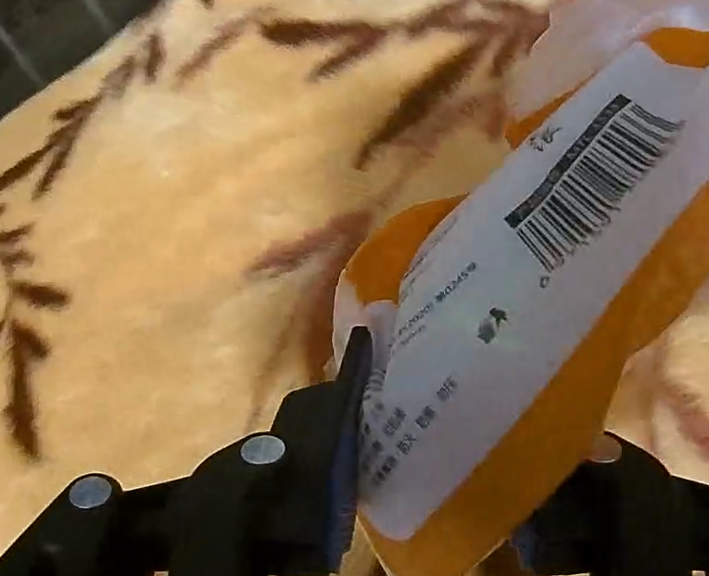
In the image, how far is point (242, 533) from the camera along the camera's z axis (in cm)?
6.8

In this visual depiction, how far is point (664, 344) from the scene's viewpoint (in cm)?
16.1

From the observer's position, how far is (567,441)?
0.247 ft

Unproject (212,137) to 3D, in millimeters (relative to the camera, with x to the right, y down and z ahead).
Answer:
(-73, -73, 275)

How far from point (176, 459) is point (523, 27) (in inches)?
9.46

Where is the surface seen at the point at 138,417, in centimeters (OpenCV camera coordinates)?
(-8.6, 5.3, 21.2)

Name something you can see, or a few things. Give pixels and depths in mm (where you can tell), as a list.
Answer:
- flowered blanket [170,198]: 267 mm
- barcode [596,181]

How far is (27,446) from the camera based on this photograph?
0.720 ft

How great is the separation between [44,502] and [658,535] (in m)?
0.229

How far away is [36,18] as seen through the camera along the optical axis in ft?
1.555

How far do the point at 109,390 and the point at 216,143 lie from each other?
129 mm

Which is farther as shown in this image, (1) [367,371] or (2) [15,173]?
(2) [15,173]

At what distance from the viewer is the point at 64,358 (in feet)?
0.796

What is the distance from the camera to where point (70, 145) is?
1.070 ft

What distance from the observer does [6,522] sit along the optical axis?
203 mm

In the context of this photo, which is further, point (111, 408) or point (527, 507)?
point (111, 408)

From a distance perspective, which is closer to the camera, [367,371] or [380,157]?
[367,371]

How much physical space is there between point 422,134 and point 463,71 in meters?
0.039
